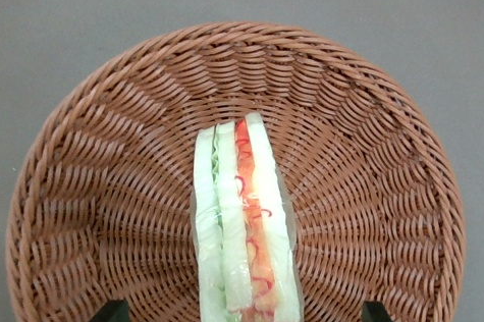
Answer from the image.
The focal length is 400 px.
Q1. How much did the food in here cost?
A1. I can't tell its price from the photo.

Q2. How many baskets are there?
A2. Just one.

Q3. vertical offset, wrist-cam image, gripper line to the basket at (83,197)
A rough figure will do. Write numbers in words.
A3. Up twenty-three millimetres

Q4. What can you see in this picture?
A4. A wrapped sandwich with white bread and red and green filling lies in a round brown woven basket on a grey surface, with two dark tips at the bottom edge.

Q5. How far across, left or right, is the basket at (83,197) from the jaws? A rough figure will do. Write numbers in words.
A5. Left one hundred twenty-three millimetres

